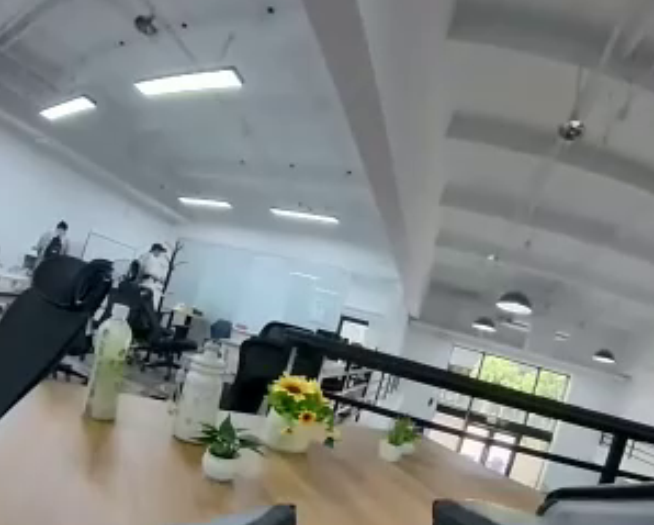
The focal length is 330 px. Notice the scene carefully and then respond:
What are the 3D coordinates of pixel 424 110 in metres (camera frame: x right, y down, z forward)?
(0.708, -1.179, 2.463)

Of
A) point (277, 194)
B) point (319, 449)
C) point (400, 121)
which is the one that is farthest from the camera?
point (277, 194)

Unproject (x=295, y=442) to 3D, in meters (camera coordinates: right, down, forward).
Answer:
(-0.075, 0.374, 0.629)

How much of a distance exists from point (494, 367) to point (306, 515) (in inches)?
234.42

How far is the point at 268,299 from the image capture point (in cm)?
561.2

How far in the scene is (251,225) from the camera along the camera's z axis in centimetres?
633.2

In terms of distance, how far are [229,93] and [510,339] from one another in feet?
19.473

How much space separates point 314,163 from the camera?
5096mm

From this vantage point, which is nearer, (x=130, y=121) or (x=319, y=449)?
(x=319, y=449)

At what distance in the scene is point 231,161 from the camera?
556.7 cm

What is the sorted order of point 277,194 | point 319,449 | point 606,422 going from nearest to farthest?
point 319,449
point 606,422
point 277,194

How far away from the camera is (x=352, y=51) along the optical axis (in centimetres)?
134.1

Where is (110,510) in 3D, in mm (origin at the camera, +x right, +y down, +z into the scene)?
(-268, 271, 288)

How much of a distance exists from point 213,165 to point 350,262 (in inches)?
114.22

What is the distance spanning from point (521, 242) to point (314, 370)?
464.6 cm

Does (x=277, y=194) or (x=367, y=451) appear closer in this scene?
(x=367, y=451)

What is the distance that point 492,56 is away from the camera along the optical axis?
2.568m

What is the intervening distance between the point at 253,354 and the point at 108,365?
125.9cm

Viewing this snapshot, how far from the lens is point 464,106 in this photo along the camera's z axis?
10.831 feet

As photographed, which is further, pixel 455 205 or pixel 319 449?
pixel 455 205

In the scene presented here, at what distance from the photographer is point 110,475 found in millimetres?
362

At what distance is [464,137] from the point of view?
137.26 inches

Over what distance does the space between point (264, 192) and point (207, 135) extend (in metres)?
1.561
